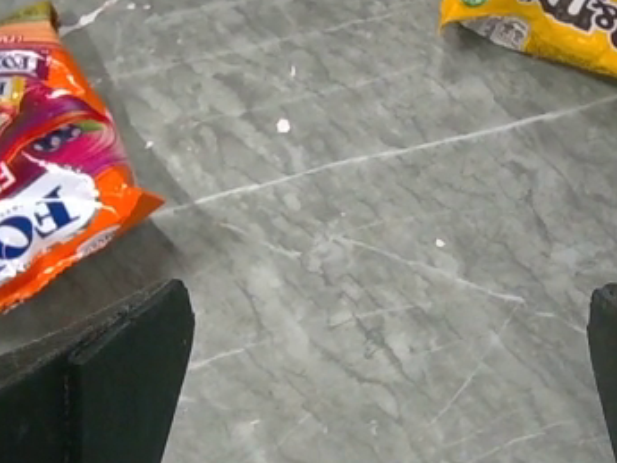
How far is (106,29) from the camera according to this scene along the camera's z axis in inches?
15.29

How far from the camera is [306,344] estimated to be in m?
0.325

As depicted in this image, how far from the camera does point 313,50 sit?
361 millimetres

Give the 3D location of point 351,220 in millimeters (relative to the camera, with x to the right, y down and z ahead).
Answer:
(21, -5, 335)

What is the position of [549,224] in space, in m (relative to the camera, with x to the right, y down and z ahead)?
(0.112, -0.003, 0.315)

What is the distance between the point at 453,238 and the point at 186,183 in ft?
0.437

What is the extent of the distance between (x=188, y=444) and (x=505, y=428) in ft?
0.460

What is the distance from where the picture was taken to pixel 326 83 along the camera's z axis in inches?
13.99

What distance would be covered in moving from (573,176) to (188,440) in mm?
213

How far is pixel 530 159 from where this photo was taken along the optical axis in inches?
12.78

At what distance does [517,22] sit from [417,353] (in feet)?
0.530

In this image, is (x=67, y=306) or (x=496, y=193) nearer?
(x=496, y=193)

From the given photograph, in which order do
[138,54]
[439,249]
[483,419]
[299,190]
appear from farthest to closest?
[138,54]
[299,190]
[439,249]
[483,419]

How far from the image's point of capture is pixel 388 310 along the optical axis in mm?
321

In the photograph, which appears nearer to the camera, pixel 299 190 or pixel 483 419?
pixel 483 419

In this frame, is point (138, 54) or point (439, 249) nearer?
point (439, 249)

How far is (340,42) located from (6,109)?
0.162m

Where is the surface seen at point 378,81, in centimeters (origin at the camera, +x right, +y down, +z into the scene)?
(3.5, -7.5, 35.0)

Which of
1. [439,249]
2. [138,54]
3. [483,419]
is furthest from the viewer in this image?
[138,54]

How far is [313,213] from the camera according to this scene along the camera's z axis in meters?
0.340

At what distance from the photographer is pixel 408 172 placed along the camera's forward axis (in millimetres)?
335

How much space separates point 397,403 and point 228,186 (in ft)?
0.432

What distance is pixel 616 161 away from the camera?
31.6cm
